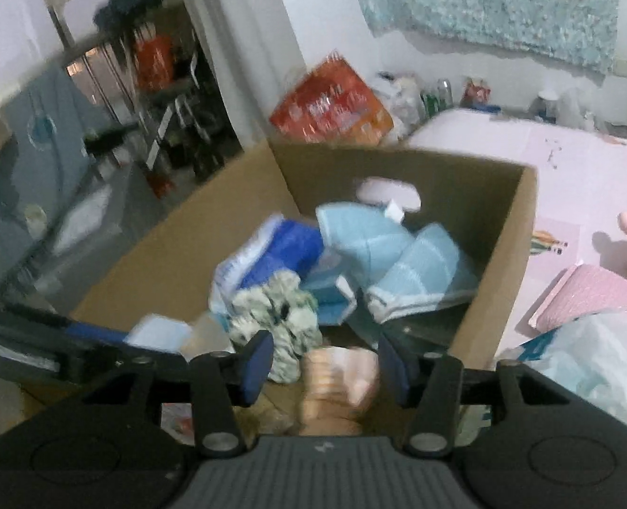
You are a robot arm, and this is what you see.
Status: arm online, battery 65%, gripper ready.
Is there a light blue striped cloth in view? Yes, there is.
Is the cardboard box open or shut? The cardboard box is open.
Give the depth of the cardboard box at (515, 232) relative to the camera. [cm] 20.5 cm
Measure pixel (193, 279) to the cardboard box at (515, 232), straight line. [cm] 34.4 cm
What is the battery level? 65%
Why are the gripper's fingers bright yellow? The gripper's fingers aren't yellow; they are black.
Please verify whether the lens is less than 90 cm from pixel (222, 200). Write 1 for yes and 0 for no. 1
